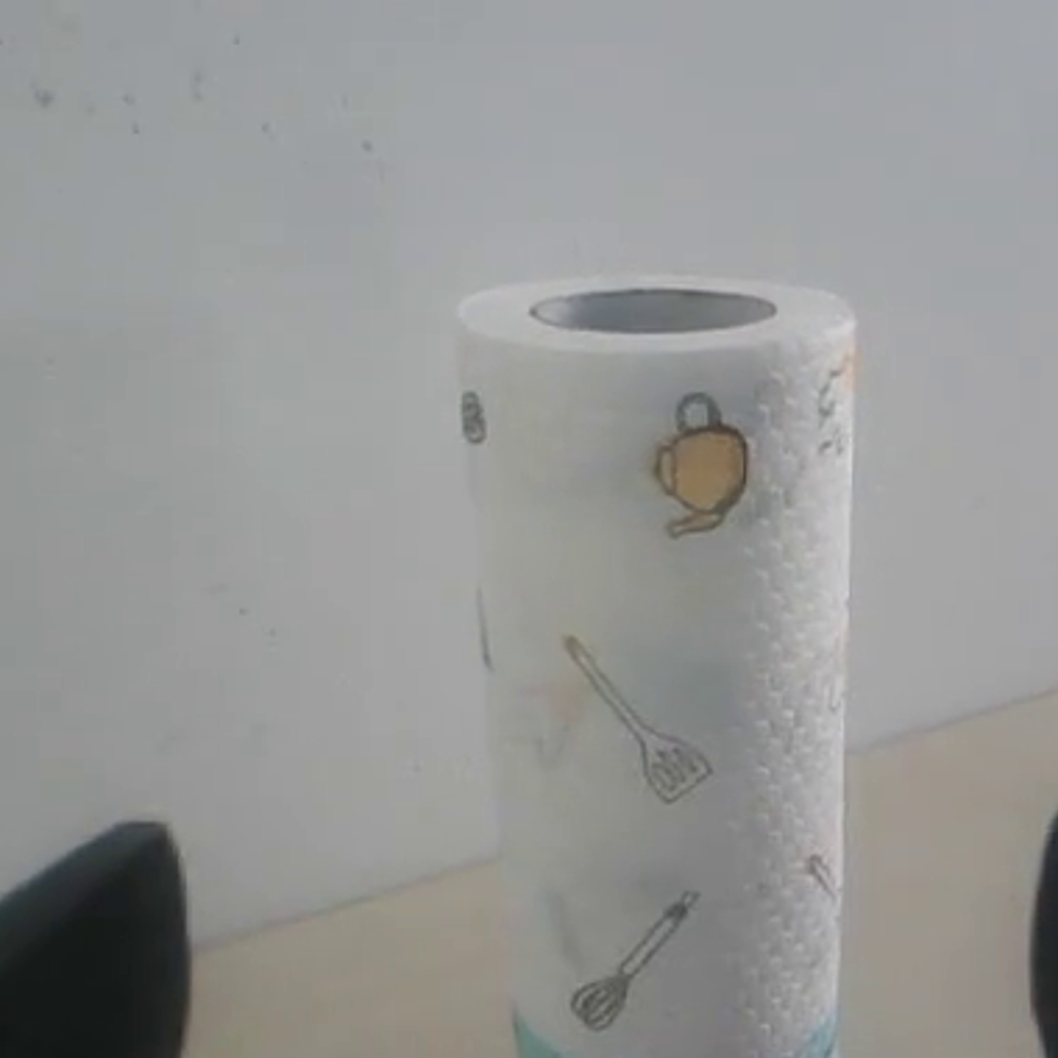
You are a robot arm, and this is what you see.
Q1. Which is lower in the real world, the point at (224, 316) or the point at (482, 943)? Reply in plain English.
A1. Of the point at (224, 316) and the point at (482, 943), the point at (482, 943) is lower.

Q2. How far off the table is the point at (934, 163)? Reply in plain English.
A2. Measured up from the table, the point at (934, 163) is at 0.247 m.

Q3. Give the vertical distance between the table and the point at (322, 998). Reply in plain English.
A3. Relative to the table, the height of the point at (322, 998) is 0.000 m.

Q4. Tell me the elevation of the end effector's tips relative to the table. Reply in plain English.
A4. The fingertips are 0.217 m off the table.

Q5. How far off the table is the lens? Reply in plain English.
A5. The lens's height over the table is 0.292 m.

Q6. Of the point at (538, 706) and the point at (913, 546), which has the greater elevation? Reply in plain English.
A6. Of the point at (538, 706) and the point at (913, 546), the point at (538, 706) is higher.

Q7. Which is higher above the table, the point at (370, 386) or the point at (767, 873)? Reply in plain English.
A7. Of the point at (370, 386) and the point at (767, 873), the point at (370, 386) is higher.

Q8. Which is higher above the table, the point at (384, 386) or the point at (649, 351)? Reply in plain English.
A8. The one that's higher is the point at (649, 351).

